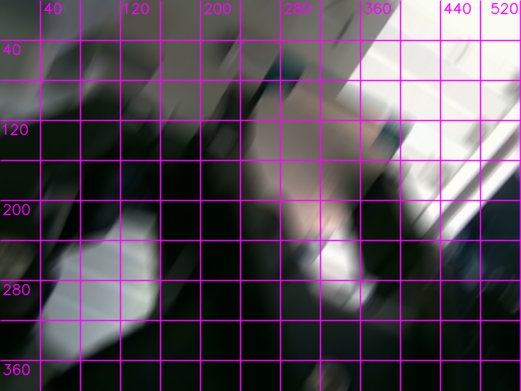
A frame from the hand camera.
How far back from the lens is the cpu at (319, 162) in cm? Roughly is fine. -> Around 14 centimeters.
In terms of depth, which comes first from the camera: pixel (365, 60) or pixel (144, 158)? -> Pixel (144, 158), it seems.
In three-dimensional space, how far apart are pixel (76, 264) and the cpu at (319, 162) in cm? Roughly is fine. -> ~32 centimeters
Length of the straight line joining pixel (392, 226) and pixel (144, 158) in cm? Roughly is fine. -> roughly 7 centimeters
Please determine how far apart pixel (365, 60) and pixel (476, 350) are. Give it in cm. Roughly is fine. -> It comes to 25 centimeters.
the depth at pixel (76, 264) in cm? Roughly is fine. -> Depth: 40 centimeters.
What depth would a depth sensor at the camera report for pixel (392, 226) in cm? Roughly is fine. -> I'd say 13 centimeters.
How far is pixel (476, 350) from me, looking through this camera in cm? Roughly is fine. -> That's 8 centimeters.
